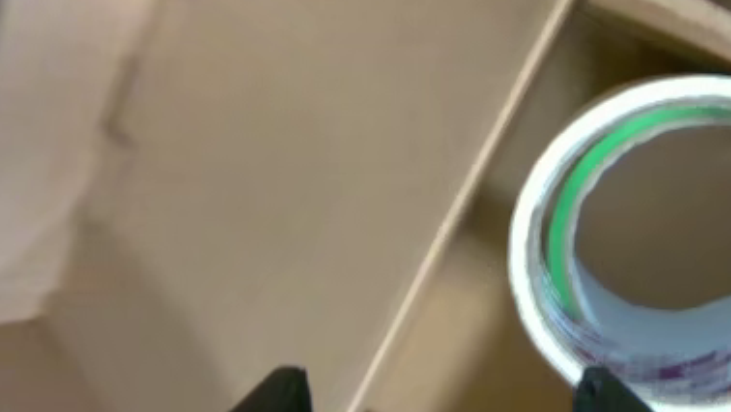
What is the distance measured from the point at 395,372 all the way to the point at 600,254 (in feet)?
0.315

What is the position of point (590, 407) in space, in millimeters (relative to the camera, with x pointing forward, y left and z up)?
(83, -30, -27)

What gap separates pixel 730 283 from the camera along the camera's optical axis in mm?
213

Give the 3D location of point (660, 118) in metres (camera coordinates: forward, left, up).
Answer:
(0.149, -0.074, 0.022)

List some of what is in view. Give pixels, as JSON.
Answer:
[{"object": "flap lid", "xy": [273, 76]}]

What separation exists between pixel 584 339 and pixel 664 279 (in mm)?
69

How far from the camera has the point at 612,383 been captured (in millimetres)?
81

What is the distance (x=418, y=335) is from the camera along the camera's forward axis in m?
0.253

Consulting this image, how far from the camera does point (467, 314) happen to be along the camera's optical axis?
0.245 meters

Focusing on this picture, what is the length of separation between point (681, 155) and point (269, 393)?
0.178 m

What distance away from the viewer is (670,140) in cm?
20.7

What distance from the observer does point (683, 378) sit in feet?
0.558

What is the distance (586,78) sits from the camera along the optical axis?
8.27 inches

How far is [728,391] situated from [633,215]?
0.076 meters

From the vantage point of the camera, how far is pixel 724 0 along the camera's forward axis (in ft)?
0.626
